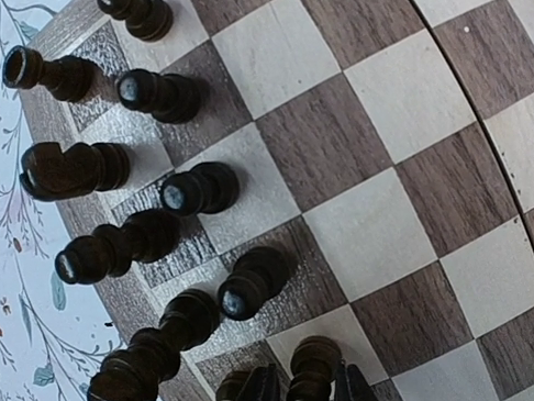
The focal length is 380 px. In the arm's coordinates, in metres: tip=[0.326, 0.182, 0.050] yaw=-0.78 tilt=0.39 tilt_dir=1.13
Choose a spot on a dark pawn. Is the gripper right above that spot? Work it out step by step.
Dark pawn: pixel (147, 15)
Spot straight below the gripper: (304, 380)
Gap right in the image: about -0.046 m
Gap up in the image: about 0.106 m
Image right, in the arm's axes = (cos(yaw), sin(yaw)) = (cos(-0.78), sin(-0.78)) = (0.711, -0.703)
Image up, in the arm's axes = (-sin(yaw), cos(yaw)) = (0.703, 0.711)
Move = gap right * image right + gap up * image up = -0.046 * (0.711, -0.703) + 0.106 * (0.703, 0.711) = (0.042, 0.108) m
Target = tip + move = (0.326, 0.182) + (0.042, 0.108) = (0.368, 0.290) m
Length of the move = sqrt(0.042^2 + 0.108^2) = 0.116 m
Lined up (within 0.02 m)? 0.116 >= 0.02, so no
